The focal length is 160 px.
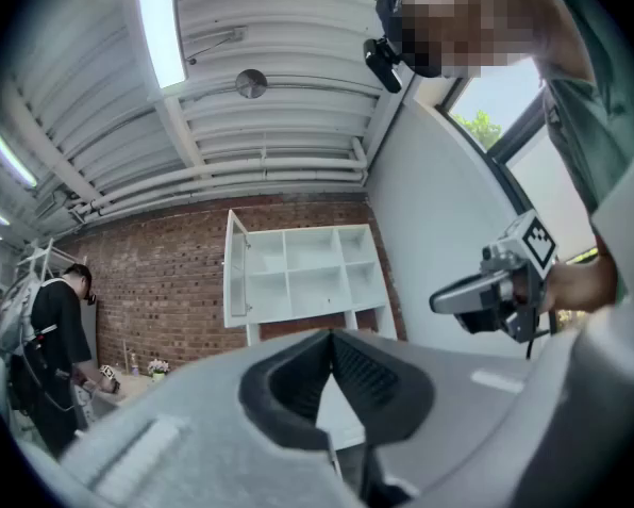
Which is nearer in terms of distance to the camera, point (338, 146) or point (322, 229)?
point (322, 229)

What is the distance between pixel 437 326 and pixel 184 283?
2.214 m

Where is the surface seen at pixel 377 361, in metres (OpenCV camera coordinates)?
(0.028, 0.051, 0.065)

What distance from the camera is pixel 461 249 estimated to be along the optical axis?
0.823 metres

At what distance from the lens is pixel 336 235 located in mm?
1268

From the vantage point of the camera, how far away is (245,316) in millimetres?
919

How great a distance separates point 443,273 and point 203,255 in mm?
2041

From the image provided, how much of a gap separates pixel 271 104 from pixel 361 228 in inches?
52.72

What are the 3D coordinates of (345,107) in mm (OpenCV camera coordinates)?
(247, -1362, 1156)

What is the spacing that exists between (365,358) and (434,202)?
130.5 cm

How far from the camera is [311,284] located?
4.401 feet

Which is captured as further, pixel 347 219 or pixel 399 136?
pixel 347 219

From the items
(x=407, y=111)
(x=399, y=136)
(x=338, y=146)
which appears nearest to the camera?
(x=407, y=111)

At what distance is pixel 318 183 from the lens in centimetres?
162.0

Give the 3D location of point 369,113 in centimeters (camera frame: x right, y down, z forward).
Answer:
(50.0, -137.2, 121.1)

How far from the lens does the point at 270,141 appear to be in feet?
4.648

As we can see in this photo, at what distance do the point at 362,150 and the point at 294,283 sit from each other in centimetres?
148.4

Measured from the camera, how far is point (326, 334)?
10.3cm

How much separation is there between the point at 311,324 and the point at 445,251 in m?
1.191

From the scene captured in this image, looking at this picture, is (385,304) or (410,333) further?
(410,333)

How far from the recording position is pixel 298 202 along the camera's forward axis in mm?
1698

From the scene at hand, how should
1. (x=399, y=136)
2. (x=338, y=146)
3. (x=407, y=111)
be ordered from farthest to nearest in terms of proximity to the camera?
(x=338, y=146)
(x=399, y=136)
(x=407, y=111)

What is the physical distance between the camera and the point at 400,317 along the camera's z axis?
4.721ft
